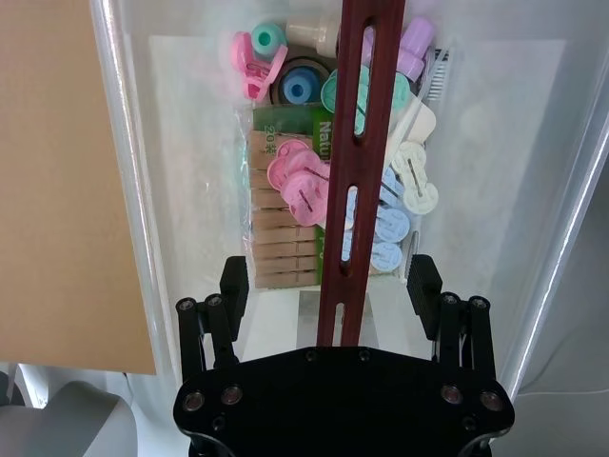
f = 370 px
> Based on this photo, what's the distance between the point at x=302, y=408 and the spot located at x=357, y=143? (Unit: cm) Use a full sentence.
As the crow flies, the point at x=302, y=408 to the spot located at x=357, y=143 is 8.7 centimetres.
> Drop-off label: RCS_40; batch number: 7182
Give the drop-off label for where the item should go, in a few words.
RCS_40
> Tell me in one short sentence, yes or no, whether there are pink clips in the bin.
Yes, there are pink clips in the bin.
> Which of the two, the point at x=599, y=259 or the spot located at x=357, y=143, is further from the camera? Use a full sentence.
Of the pair the point at x=599, y=259 and the spot located at x=357, y=143, the one farther out is the point at x=599, y=259.
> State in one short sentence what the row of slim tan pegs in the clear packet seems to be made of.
They seem to be made of wood.
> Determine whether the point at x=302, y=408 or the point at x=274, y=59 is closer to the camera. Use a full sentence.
In the comparison between the point at x=302, y=408 and the point at x=274, y=59, the closer to the camera is the point at x=302, y=408.
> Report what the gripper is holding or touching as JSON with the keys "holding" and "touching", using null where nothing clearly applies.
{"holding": null, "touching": null}
